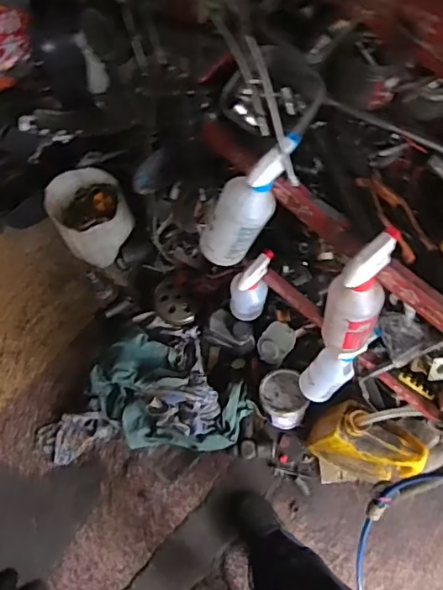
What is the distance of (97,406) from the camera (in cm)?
130.7

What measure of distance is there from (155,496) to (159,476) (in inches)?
1.99

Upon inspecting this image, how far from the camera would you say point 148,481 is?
131.5cm

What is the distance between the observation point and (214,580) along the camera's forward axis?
1249 millimetres

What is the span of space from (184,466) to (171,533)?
164 mm

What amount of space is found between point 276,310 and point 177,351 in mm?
270

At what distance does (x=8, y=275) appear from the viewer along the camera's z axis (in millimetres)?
1507

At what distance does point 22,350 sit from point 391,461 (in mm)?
981

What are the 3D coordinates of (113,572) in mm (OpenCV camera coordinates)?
(-264, 678, 1244)

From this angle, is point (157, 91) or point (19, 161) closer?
point (157, 91)

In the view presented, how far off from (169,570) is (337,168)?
103.0cm

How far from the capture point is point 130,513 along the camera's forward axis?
129.0 cm

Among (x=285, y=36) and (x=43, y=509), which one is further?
(x=43, y=509)

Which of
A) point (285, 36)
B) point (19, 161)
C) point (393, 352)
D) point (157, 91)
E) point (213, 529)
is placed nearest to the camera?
point (157, 91)

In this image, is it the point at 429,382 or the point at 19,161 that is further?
the point at 19,161

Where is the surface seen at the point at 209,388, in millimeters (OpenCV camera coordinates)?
(-28, 228, 1266)

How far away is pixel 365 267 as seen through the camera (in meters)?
0.639

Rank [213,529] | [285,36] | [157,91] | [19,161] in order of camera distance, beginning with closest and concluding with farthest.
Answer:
[157,91]
[285,36]
[213,529]
[19,161]

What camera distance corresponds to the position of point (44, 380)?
1.397 meters

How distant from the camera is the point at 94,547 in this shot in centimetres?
125.9

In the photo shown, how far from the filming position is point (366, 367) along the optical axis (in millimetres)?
982

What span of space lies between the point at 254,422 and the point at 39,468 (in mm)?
563

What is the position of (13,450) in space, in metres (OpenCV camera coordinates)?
(-0.536, 0.400, 1.335)
